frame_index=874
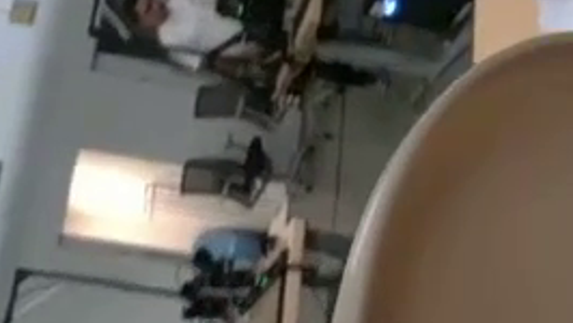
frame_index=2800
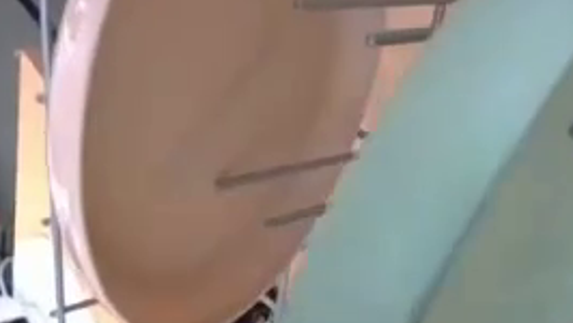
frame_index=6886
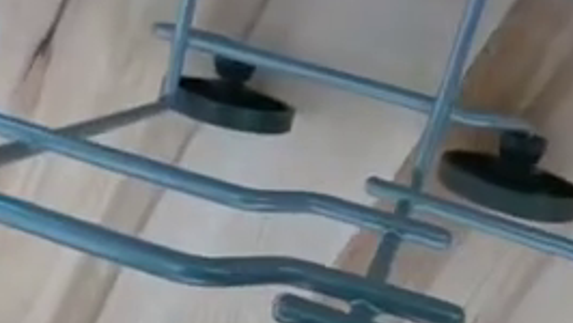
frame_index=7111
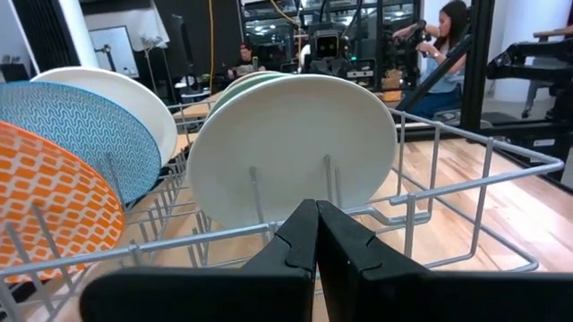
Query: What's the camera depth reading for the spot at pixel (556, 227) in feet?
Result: 1.3 ft
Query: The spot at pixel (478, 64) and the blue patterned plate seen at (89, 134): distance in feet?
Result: 2.6 ft
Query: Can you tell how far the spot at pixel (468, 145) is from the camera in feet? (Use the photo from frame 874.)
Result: 0.5 ft
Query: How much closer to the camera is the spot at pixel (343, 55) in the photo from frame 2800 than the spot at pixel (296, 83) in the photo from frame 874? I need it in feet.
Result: 12.5 ft
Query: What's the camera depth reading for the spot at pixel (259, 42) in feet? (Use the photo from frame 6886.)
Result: 0.8 ft
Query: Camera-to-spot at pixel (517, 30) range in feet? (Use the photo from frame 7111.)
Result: 11.8 ft
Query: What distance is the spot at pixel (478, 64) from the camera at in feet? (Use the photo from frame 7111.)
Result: 2.2 ft
